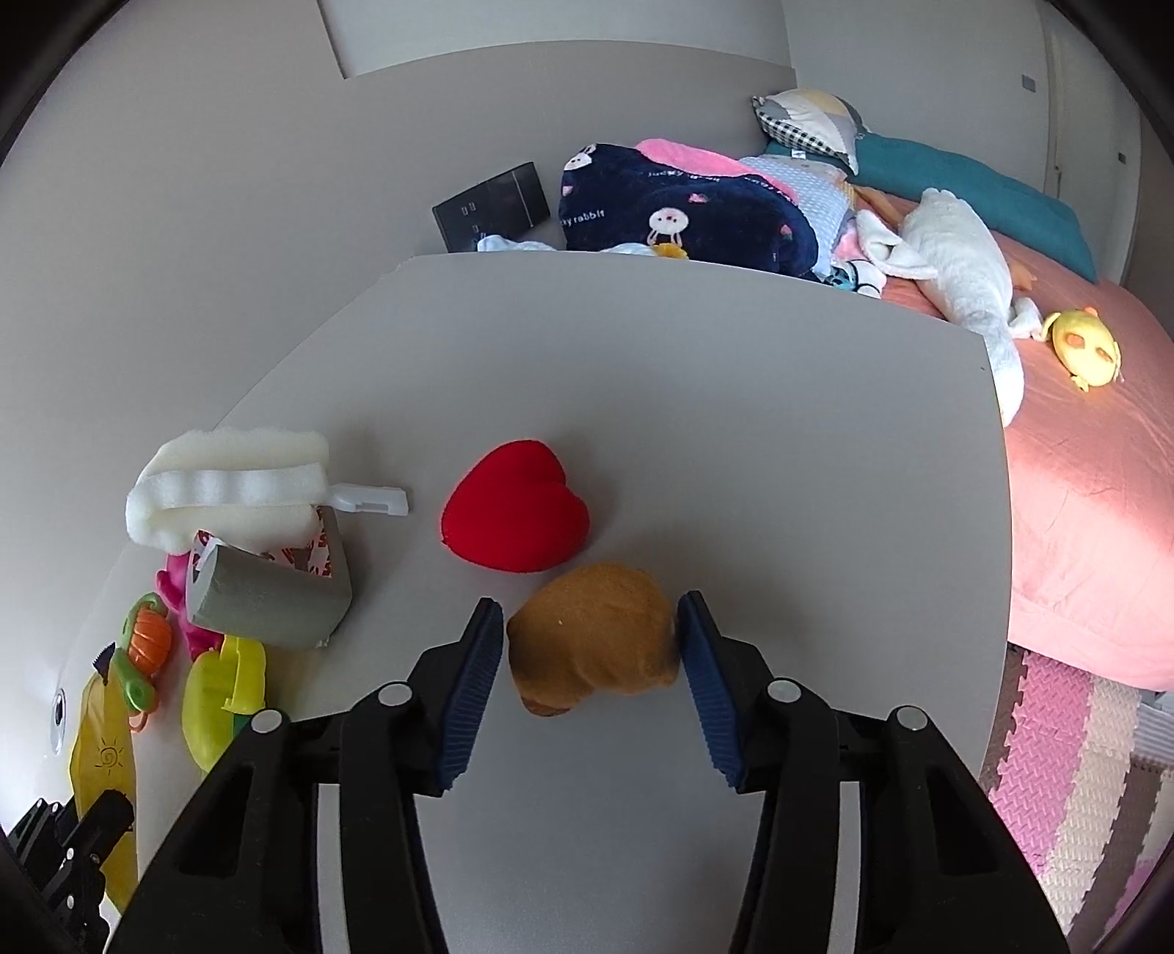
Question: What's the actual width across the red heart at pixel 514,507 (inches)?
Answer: 1.7 in.

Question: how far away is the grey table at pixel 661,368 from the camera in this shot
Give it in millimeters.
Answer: 197 mm.

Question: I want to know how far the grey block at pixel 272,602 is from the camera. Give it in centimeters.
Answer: 10.9 cm.

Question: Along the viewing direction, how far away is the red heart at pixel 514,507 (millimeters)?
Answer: 137 mm.

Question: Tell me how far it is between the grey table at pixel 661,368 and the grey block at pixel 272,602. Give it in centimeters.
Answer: 18.0 cm.

